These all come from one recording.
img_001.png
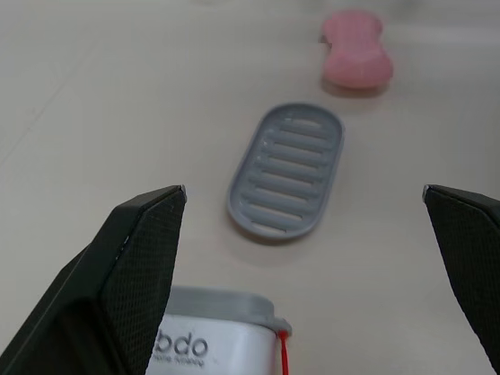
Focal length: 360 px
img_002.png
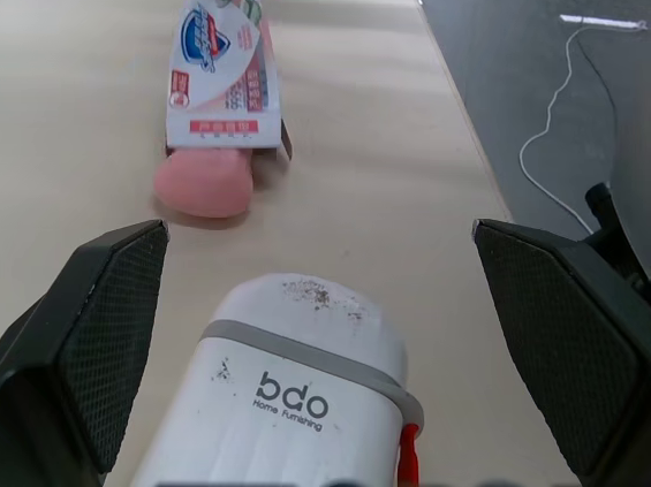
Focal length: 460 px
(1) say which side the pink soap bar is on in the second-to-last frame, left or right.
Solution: Right.
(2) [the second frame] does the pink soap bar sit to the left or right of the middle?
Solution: Left.
